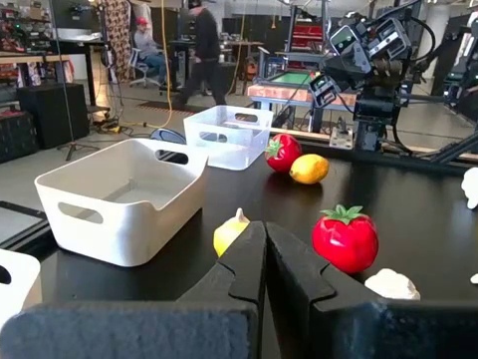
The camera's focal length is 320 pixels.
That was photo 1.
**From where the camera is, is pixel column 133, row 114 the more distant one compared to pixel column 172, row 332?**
Yes.

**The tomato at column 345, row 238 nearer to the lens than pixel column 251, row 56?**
Yes.

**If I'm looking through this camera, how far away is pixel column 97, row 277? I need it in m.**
About 0.3 meters.

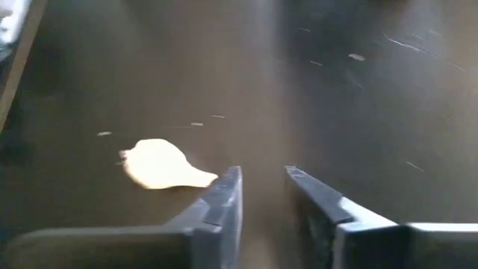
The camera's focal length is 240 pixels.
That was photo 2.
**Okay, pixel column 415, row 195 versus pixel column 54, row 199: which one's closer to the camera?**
Pixel column 415, row 195.

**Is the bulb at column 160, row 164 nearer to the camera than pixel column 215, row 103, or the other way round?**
The bulb at column 160, row 164.

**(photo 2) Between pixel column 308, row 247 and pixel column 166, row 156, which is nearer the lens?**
Pixel column 308, row 247.

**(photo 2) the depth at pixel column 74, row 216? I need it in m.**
About 0.2 meters.

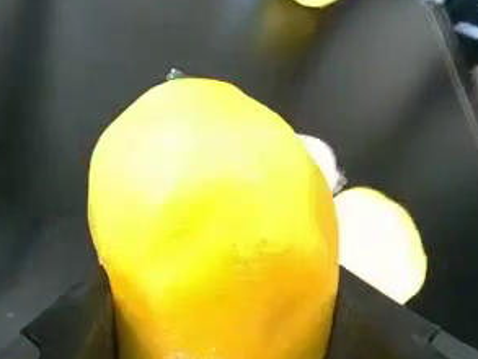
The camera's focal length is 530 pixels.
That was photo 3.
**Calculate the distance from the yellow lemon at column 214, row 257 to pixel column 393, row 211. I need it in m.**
About 0.2 meters.

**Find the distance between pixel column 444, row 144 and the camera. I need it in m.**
About 0.4 meters.

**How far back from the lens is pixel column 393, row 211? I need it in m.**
About 0.3 meters.

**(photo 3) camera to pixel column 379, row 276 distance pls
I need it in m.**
About 0.3 meters.

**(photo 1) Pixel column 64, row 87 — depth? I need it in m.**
About 3.1 meters.

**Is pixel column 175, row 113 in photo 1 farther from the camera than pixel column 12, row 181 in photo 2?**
Yes.

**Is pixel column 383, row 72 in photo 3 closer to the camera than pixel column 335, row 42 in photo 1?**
Yes.

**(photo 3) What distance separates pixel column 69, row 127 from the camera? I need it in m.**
About 0.3 meters.

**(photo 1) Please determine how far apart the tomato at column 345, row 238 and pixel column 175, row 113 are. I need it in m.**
About 4.0 meters.

